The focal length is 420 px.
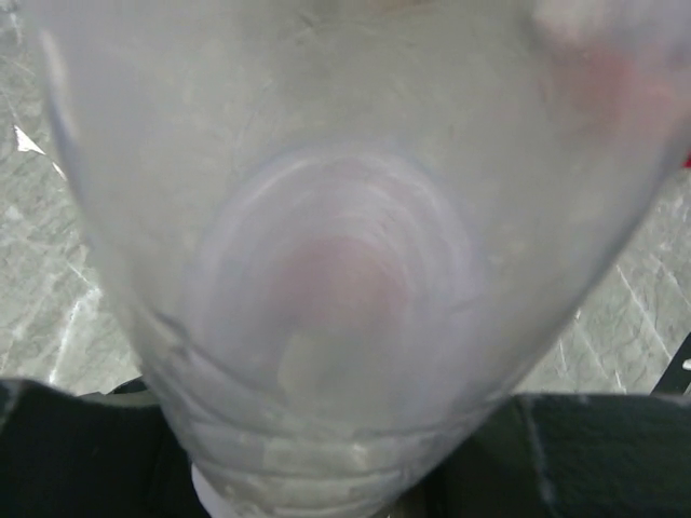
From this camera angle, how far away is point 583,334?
0.286m

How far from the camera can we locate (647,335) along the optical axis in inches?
11.46

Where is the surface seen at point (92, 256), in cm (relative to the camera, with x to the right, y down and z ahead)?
(-15.7, -0.3, 26.1)

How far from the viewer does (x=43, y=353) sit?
0.245 m

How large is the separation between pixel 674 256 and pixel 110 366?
392 millimetres

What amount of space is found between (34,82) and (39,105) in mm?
18

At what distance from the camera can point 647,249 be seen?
30.7cm

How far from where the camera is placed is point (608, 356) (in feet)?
0.933

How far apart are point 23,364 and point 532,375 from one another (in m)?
0.311

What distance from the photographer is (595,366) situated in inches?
11.08

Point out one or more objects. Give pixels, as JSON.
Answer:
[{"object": "clear bottle", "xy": [346, 270]}]

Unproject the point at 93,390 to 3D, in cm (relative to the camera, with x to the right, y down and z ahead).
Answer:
(-14.6, 7.5, 24.4)

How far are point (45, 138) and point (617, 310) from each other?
40.4cm

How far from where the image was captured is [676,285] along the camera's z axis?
0.303 m

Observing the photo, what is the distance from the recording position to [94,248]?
262 mm
